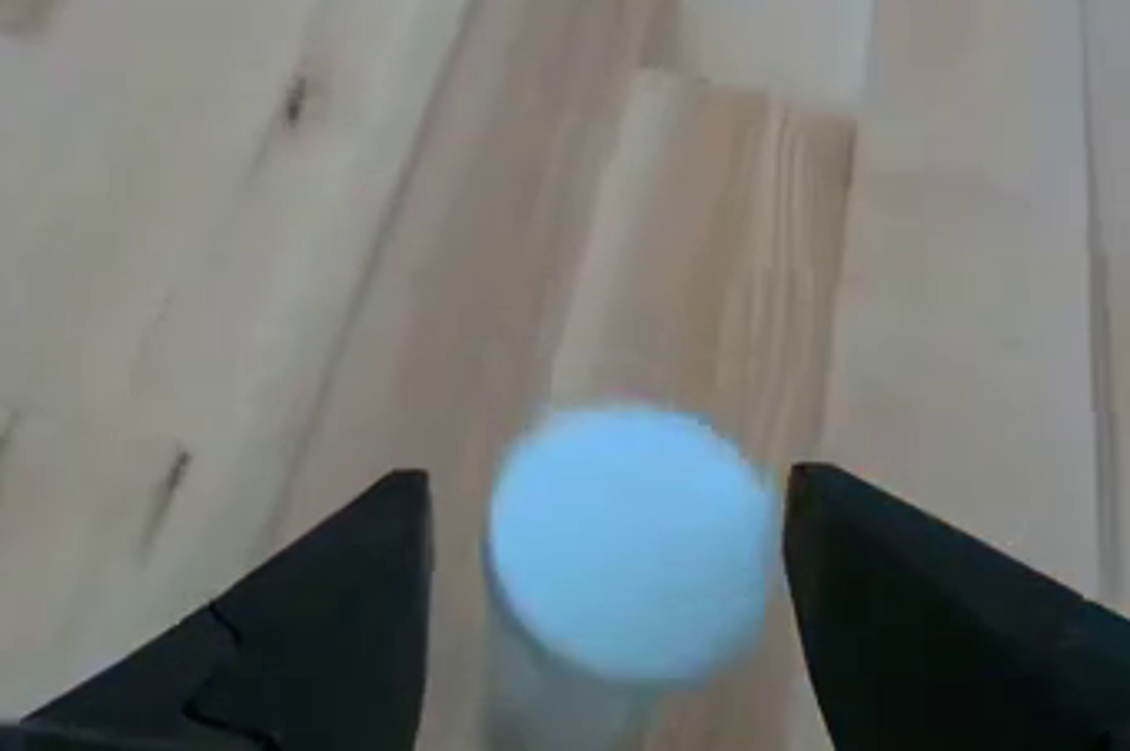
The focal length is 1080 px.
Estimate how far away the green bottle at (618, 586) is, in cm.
8.9
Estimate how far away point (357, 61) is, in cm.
20.3
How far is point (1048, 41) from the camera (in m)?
0.22
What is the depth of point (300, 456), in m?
0.16
